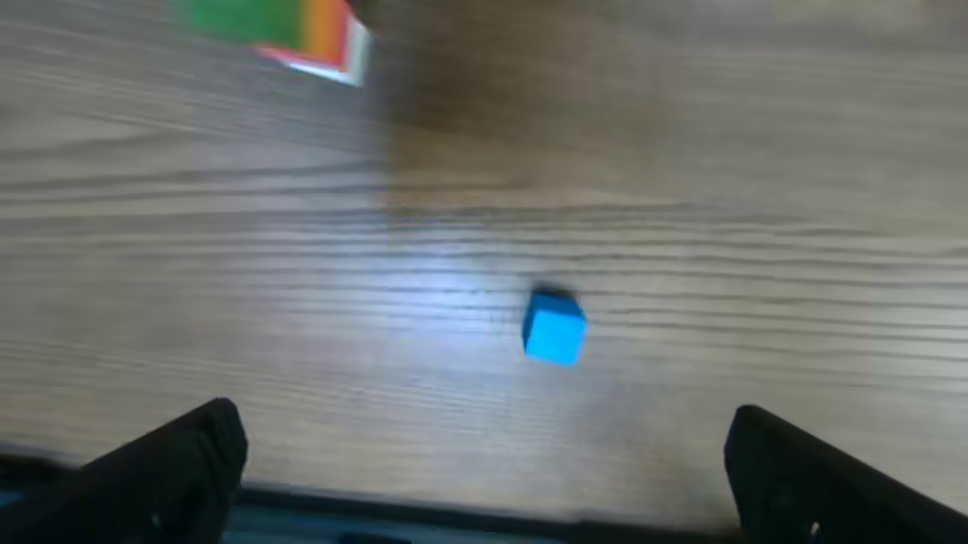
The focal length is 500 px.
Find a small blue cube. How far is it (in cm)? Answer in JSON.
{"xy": [552, 328], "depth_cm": 24.1}
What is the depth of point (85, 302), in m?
0.265
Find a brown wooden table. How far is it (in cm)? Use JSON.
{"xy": [758, 180], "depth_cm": 24.6}
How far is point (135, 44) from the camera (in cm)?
22.8
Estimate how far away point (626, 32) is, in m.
0.227
